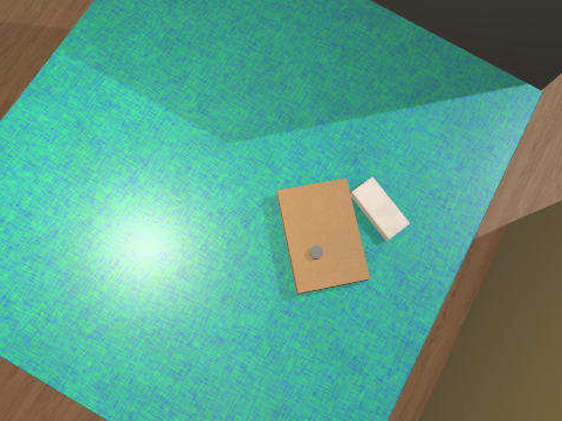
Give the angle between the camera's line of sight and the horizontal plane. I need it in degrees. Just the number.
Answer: 76
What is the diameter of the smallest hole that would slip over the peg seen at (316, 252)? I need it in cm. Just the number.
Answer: 2
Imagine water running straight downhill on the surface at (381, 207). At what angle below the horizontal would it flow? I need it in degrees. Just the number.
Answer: 0
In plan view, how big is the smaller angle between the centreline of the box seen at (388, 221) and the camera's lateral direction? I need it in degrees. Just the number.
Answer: 53
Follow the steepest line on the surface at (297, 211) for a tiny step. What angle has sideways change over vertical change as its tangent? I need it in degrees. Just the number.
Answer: 90
